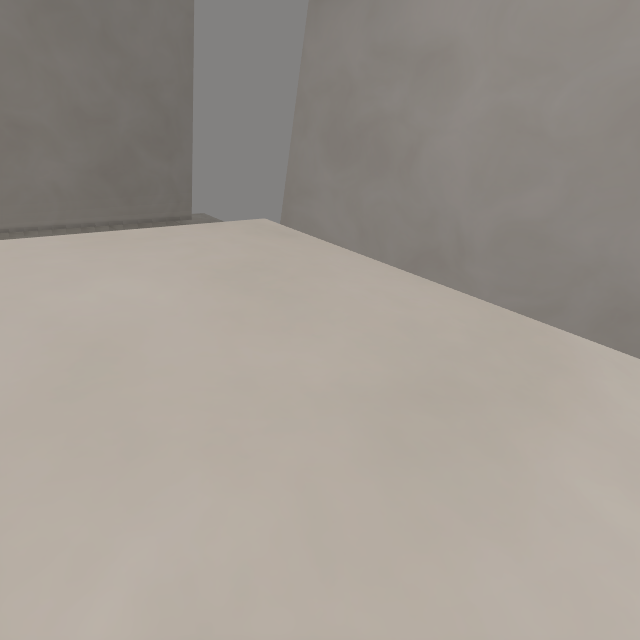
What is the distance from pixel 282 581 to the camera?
12.6cm

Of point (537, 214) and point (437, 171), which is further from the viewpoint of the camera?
point (437, 171)

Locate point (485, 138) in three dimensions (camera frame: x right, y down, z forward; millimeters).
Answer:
(731, -802, 1537)

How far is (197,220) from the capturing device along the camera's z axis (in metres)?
3.541

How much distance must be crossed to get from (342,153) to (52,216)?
2200mm

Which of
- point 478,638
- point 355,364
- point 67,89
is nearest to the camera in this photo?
point 478,638

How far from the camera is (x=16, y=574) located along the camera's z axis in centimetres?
11.4

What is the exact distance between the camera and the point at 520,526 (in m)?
0.164

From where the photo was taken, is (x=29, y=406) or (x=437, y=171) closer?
(x=29, y=406)

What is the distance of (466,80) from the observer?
1518 mm

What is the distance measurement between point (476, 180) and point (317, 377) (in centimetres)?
168.9

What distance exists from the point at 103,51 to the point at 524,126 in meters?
2.761

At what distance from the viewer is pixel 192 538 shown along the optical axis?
0.438 ft

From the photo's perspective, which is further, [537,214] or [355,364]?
[537,214]

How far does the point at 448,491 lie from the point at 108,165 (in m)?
3.345

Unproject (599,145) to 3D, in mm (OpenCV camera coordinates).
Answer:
(1068, -667, 1330)

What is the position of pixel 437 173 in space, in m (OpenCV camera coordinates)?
(0.571, -0.712, 1.691)

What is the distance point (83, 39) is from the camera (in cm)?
231.0

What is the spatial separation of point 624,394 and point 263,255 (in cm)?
38.7

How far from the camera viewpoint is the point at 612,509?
0.183 m

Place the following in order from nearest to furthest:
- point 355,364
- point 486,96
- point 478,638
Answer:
point 478,638, point 355,364, point 486,96

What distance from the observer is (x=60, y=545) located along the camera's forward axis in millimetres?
123

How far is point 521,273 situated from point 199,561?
179.3 centimetres
